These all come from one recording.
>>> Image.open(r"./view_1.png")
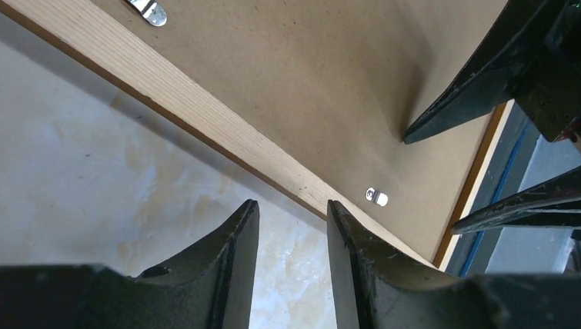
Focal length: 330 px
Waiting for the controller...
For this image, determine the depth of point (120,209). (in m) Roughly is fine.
0.13

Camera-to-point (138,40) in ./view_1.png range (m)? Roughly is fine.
0.11

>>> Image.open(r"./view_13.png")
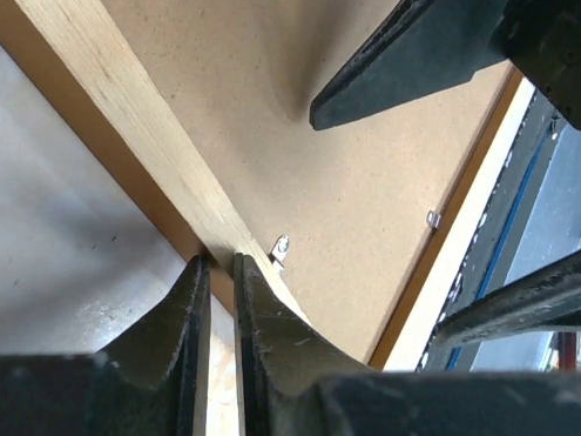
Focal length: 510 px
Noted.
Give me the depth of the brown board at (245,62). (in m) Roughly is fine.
0.15

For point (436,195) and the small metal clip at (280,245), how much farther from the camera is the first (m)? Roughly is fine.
0.12

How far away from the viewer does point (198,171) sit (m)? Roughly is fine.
0.13

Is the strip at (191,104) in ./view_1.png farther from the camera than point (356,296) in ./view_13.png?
No.

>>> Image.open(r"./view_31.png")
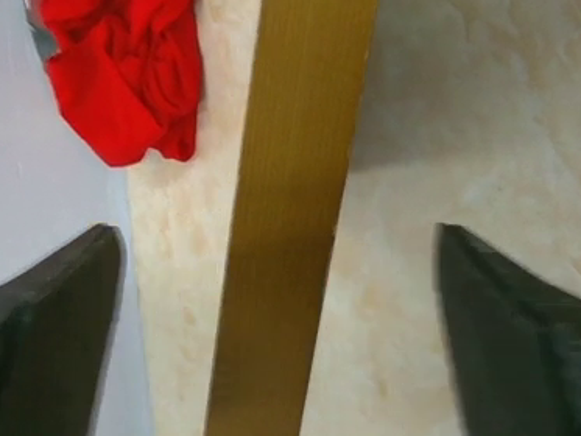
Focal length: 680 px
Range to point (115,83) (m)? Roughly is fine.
0.51

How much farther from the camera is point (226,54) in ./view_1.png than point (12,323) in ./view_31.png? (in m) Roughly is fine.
0.05

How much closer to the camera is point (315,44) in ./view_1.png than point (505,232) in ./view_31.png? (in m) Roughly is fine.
0.18

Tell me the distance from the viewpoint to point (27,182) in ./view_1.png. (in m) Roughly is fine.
0.11

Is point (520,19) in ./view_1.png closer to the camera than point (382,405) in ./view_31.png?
Yes.

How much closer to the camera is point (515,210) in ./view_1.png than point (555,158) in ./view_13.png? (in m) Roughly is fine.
0.42

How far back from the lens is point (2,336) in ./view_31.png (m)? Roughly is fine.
0.09

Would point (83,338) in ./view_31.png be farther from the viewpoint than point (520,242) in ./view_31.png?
No.

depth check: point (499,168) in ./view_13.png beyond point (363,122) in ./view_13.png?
Yes.

